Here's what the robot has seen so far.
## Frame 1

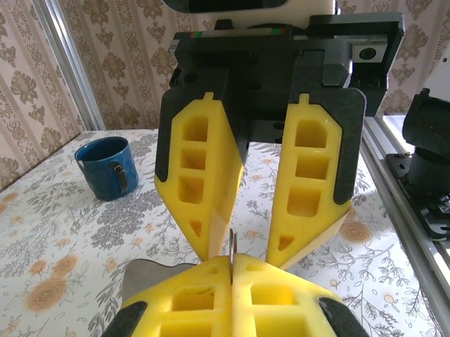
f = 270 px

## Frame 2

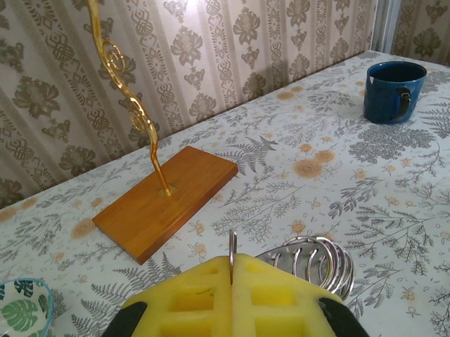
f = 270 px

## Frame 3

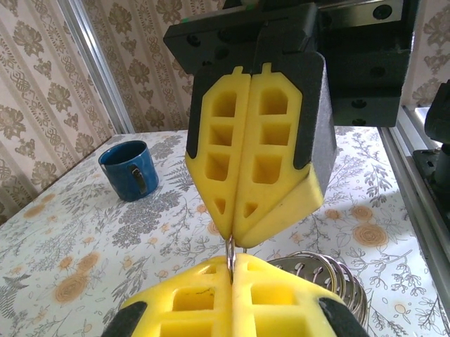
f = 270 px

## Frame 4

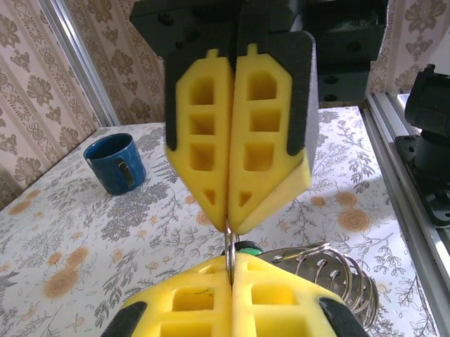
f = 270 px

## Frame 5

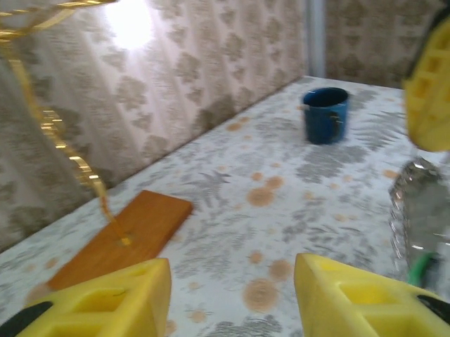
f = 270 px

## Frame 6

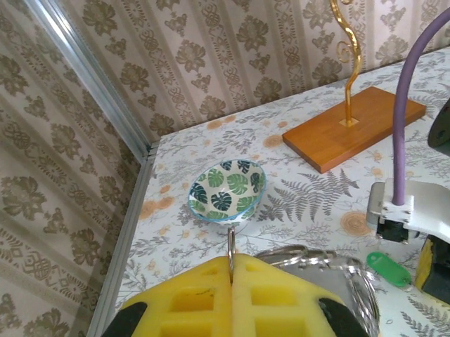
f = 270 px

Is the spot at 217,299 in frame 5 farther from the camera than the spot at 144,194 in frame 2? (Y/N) N
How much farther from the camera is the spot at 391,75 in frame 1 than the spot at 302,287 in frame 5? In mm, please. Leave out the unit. 535
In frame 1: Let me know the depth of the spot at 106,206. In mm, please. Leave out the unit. 470
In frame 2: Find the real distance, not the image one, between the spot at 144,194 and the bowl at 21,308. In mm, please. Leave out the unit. 204
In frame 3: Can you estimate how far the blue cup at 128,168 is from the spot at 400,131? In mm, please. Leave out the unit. 516
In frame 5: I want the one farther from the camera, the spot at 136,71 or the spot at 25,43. spot at 136,71
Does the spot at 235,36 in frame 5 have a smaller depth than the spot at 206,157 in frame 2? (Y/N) N
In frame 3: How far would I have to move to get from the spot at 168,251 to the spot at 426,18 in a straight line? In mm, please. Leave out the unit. 637
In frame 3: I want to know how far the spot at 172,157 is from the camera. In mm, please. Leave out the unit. 626
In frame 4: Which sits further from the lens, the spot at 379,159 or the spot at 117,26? spot at 117,26
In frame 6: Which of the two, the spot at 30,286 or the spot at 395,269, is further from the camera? spot at 30,286
